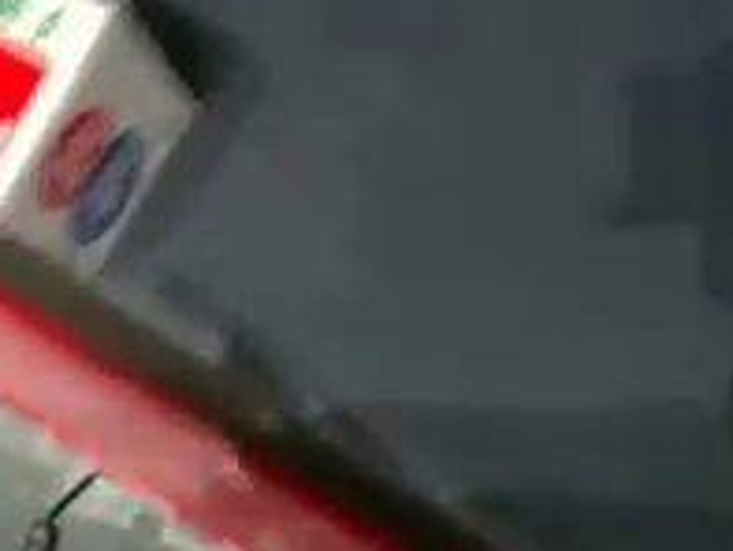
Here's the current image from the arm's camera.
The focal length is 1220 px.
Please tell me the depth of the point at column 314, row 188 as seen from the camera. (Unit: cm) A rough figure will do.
21
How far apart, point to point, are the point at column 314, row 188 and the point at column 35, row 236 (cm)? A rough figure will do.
5
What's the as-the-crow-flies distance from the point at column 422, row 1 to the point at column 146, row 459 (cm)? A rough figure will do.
10
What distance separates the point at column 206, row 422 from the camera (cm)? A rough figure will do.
21
